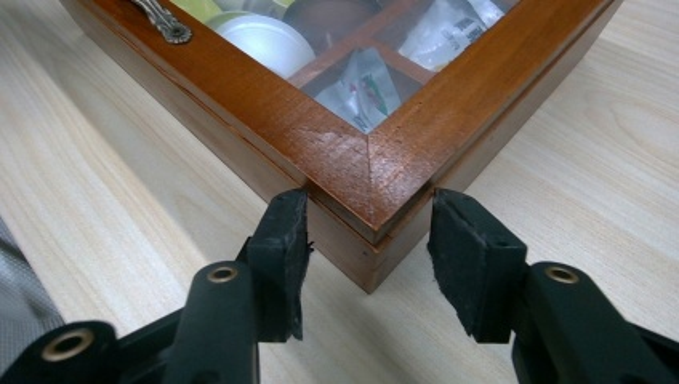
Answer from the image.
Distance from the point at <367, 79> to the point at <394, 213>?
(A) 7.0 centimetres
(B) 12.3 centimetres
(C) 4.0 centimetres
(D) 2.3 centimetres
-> A
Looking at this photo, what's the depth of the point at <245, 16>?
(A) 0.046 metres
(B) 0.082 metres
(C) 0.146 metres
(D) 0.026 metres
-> C
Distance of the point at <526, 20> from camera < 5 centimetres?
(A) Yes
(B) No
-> B
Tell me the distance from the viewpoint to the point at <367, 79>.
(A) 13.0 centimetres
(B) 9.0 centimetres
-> A
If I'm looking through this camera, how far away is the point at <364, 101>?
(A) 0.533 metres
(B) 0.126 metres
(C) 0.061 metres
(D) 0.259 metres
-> B
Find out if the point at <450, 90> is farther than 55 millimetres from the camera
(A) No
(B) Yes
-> B
